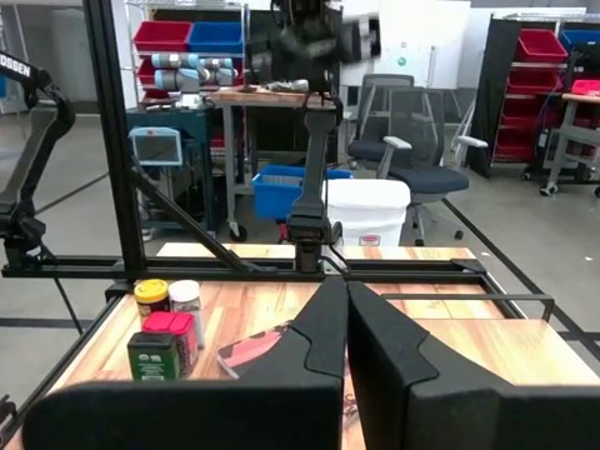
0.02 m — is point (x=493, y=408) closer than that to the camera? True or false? false
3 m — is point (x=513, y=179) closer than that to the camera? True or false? false
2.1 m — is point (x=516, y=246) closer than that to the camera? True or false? false
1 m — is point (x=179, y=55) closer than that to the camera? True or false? false
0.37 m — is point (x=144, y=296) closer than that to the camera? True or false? false
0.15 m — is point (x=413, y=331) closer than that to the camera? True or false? true
